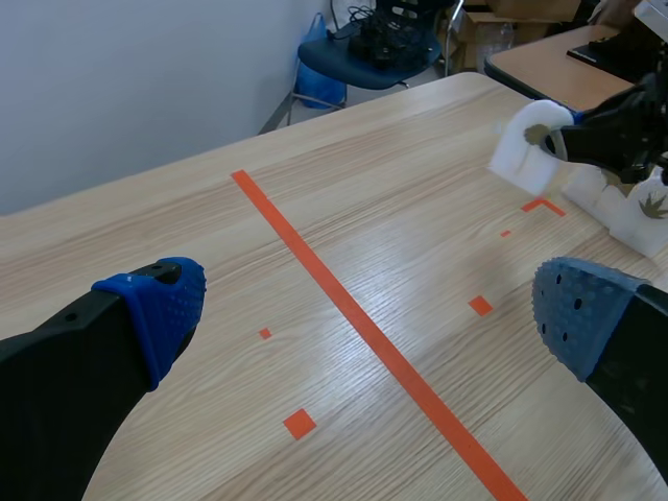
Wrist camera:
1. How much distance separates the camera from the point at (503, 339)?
39.6cm
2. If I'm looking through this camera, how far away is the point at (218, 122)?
141.8cm
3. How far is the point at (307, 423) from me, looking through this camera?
33.3cm
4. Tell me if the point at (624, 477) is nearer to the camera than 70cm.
yes
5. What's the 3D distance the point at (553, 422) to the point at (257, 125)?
163.1cm
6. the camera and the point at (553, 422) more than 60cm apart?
no
